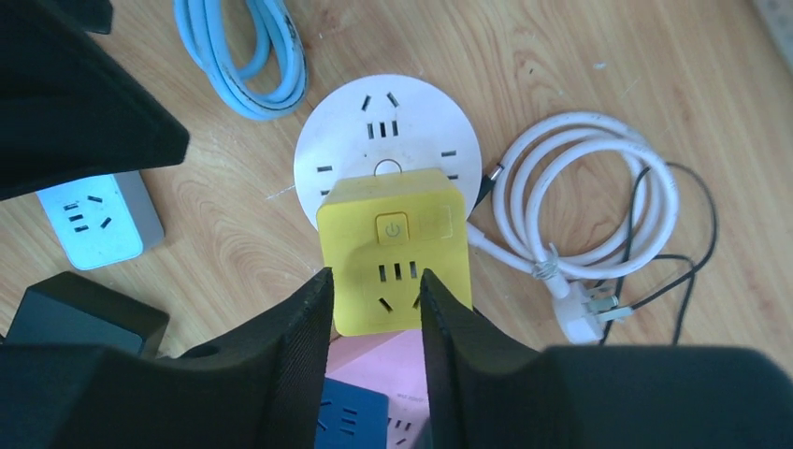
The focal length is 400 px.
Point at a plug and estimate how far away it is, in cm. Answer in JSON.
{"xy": [584, 309], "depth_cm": 23.6}
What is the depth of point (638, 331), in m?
0.27
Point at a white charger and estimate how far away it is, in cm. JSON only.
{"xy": [100, 212], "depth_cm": 21.7}
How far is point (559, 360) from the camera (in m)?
0.03
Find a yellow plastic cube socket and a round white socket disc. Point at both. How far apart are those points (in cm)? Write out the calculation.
Yellow plastic cube socket: pixel (389, 215), depth ≈ 15.7 cm
Round white socket disc: pixel (386, 126), depth ≈ 20.8 cm
Gap across the image ≈ 4.7 cm
Depth gap = 20.8 - 15.7 = 5.1 cm
Distance = √(gap across the image² + depth gap²) = √(4.7² + 5.1²) = 6.9 cm
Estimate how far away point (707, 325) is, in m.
0.27
